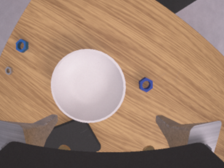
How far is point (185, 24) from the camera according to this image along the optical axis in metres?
0.217

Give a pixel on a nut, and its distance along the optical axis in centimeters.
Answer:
(148, 87), 22.8 centimeters

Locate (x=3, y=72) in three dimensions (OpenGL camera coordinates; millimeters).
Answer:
(-191, 13, -220)

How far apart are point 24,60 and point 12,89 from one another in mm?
59

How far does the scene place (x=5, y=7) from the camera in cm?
78.8

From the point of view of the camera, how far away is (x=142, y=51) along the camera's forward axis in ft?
0.730

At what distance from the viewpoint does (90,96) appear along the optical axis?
22.7 centimetres

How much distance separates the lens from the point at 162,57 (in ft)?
0.740

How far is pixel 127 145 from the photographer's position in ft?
0.817

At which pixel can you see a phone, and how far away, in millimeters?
(73, 136), 234 millimeters

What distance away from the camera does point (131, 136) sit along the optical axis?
246 millimetres

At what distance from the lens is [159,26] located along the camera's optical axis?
21.7 centimetres

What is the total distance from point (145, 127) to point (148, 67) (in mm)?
99

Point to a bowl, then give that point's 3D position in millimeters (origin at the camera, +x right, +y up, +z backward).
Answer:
[87,86], at (-35, -3, -225)

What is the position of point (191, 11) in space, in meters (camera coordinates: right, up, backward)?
(0.545, 0.468, -0.845)
